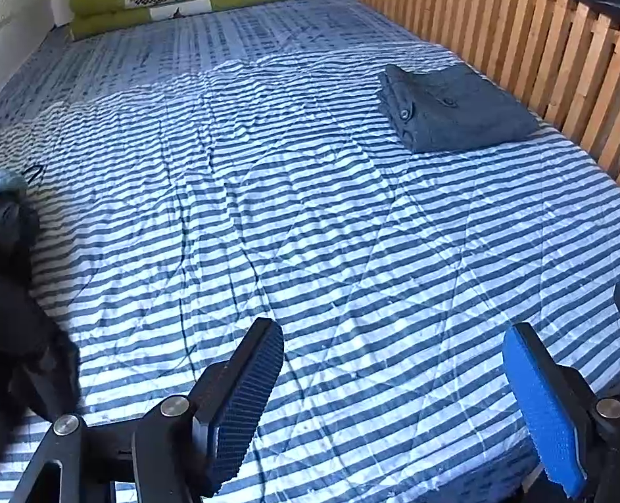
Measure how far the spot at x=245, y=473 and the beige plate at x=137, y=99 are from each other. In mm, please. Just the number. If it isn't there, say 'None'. None
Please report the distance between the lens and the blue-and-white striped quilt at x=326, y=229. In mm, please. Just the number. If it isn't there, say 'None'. 664
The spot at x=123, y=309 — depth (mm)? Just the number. 572
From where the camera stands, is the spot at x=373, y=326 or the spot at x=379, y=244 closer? spot at x=373, y=326
